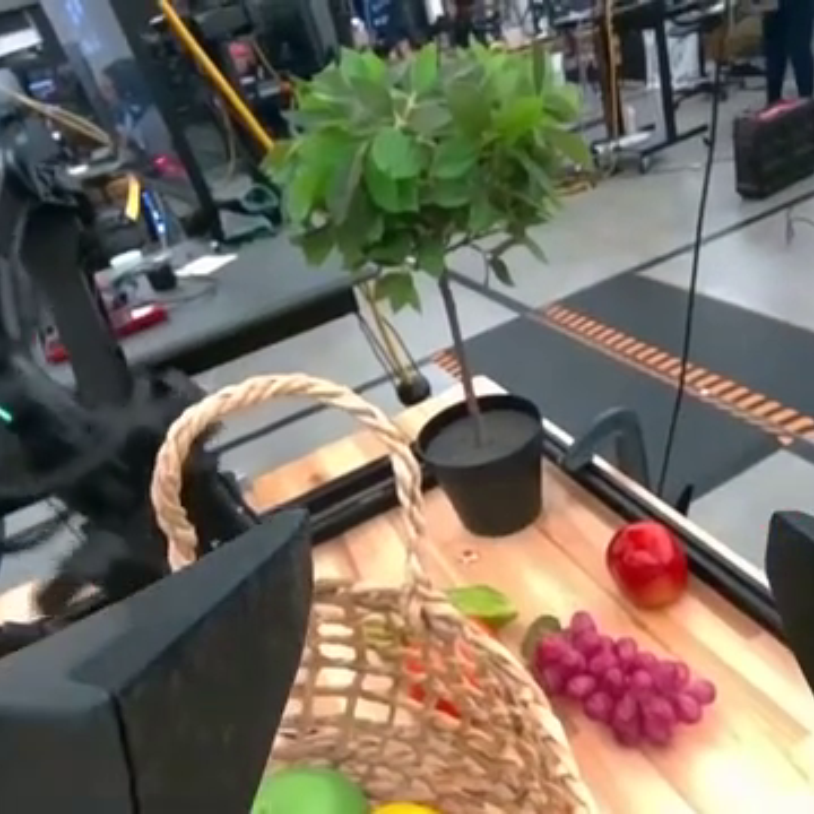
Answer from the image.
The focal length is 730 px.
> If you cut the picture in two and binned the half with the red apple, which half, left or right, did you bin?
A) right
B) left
A
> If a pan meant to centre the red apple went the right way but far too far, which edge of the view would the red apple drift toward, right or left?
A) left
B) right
A
